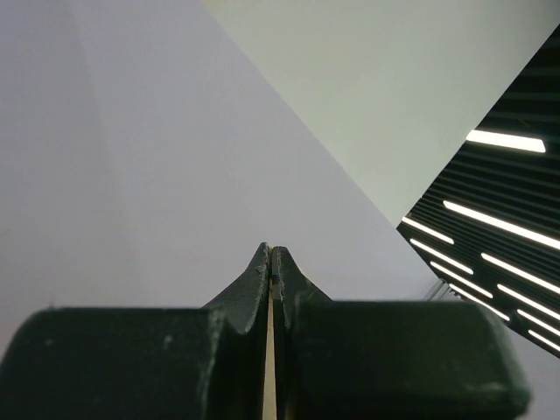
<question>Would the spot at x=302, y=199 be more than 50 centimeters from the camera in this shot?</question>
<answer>yes</answer>
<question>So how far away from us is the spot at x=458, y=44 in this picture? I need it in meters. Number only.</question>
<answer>0.919</answer>
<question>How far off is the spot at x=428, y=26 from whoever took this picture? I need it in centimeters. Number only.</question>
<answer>85.4</answer>
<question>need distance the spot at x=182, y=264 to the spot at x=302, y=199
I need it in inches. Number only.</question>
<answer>10.7</answer>
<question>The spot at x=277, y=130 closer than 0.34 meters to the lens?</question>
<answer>no</answer>
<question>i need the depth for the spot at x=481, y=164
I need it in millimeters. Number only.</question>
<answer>2655</answer>
